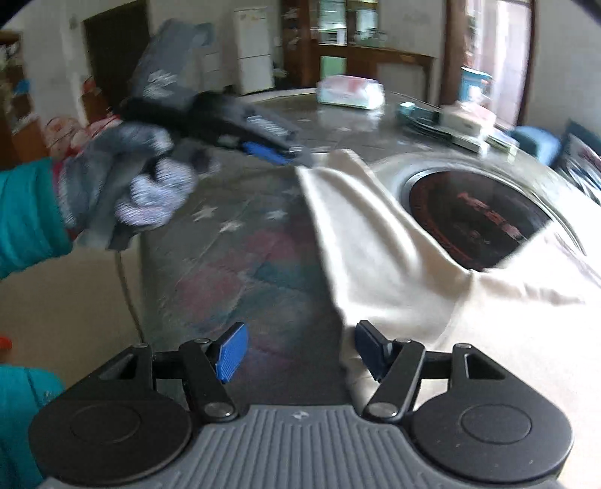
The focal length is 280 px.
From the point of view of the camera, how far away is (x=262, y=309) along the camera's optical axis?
18.6 centimetres

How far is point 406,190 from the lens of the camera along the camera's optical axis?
0.967ft

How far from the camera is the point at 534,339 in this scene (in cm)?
14.5

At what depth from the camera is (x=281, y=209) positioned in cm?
26.7

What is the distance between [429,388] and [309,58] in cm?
443.1

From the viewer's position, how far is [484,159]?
36.5 cm

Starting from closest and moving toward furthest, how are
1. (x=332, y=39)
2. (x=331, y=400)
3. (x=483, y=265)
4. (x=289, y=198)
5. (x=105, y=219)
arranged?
(x=331, y=400)
(x=105, y=219)
(x=483, y=265)
(x=289, y=198)
(x=332, y=39)

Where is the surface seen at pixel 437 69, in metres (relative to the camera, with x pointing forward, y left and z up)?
(1.825, -1.207, 1.696)

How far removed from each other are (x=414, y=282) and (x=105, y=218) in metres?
0.243

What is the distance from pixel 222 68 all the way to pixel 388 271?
4597 millimetres

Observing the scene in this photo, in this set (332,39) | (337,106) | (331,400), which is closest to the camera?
(331,400)

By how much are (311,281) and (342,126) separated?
355 mm

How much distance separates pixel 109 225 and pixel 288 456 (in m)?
0.210

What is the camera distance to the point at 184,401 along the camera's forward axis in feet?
0.444

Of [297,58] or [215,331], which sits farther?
[297,58]

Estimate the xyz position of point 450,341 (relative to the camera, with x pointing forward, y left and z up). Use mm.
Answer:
(151, -93, -51)

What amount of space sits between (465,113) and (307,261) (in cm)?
43.4

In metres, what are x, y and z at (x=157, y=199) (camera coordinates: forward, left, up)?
(0.187, 0.109, 0.046)

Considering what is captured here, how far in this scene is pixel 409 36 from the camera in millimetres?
1823

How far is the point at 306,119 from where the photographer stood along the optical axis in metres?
0.480

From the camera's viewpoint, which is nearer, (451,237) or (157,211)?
(157,211)

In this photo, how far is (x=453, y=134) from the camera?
388mm

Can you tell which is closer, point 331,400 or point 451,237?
point 331,400
